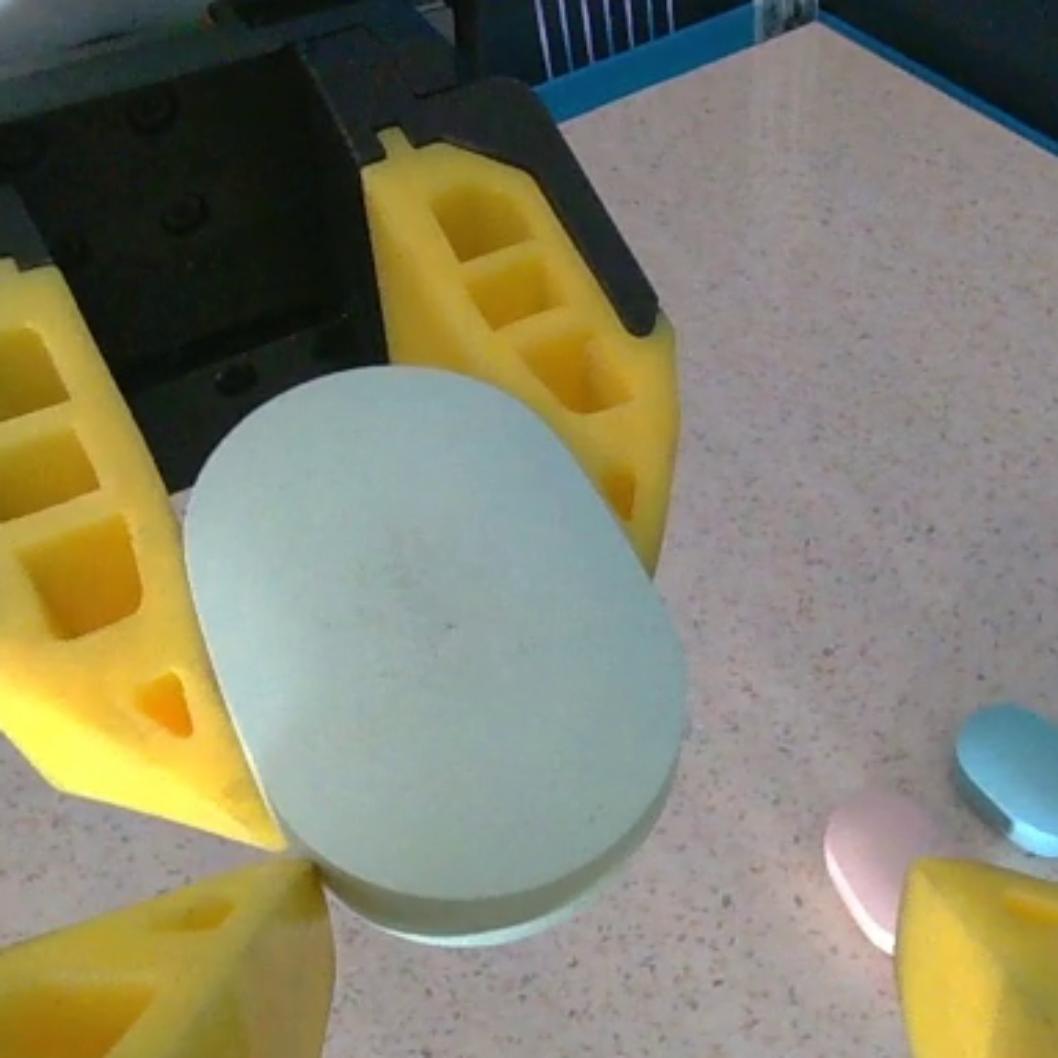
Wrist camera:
Out of the desk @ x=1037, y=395 and the closed case, which is closer in?
the closed case

How wide must the gripper open to fit around the closed case?
3.9 centimeters

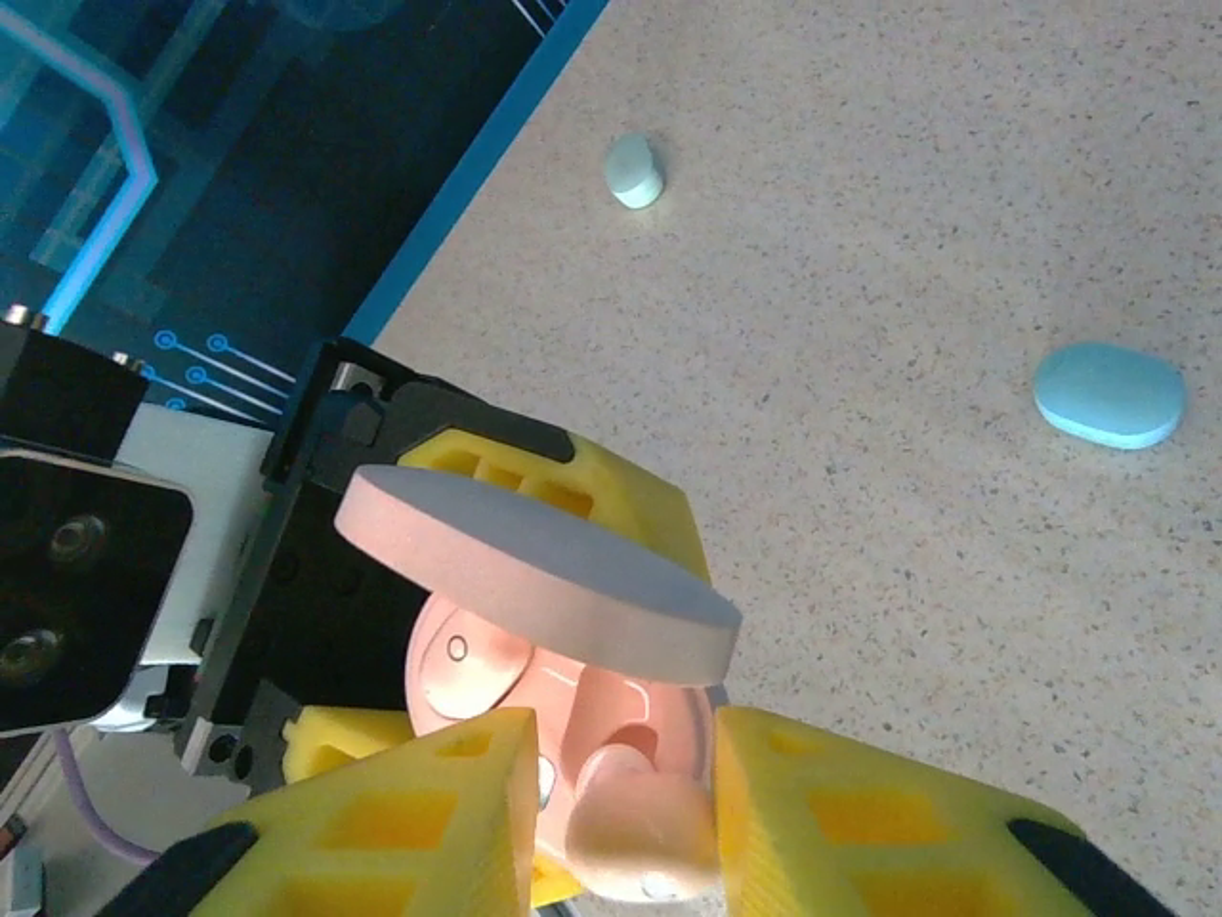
Out of the loose blue earbud and the blue case, which is closer in?
the blue case

How wide must the gripper open to fit around the loose blue earbud?
4.4 centimeters

